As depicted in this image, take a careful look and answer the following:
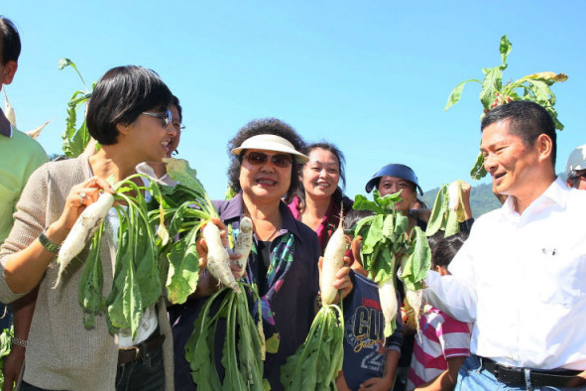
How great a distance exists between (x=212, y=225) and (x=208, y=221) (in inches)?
1.3

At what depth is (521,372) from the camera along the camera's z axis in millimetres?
2884

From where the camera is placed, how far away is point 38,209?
232 cm

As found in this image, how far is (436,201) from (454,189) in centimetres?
23

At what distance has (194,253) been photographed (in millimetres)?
2435

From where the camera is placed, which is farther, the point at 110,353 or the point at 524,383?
the point at 524,383

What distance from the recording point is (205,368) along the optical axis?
9.51ft

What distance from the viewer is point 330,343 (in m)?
3.28

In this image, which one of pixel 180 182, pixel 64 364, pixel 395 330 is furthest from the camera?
pixel 395 330

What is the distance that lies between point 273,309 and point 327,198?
1453mm

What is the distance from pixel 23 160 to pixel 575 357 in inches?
129

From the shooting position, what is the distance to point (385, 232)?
3.18m

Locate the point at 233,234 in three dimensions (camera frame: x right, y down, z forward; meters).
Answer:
(-0.37, 0.25, 3.14)

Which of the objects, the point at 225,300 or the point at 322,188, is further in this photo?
the point at 322,188

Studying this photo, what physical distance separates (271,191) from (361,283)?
1034mm

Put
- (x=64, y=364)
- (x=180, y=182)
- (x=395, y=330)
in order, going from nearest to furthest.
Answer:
(x=64, y=364) < (x=180, y=182) < (x=395, y=330)

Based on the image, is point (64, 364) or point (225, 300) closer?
point (64, 364)

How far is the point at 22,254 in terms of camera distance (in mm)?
2147

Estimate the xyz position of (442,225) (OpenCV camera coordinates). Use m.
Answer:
(1.19, 0.24, 4.14)

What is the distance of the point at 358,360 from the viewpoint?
3.64 metres

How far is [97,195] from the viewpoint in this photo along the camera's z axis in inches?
85.9

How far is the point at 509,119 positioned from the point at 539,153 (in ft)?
0.87

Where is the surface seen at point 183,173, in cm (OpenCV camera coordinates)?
(-60, -12, 275)
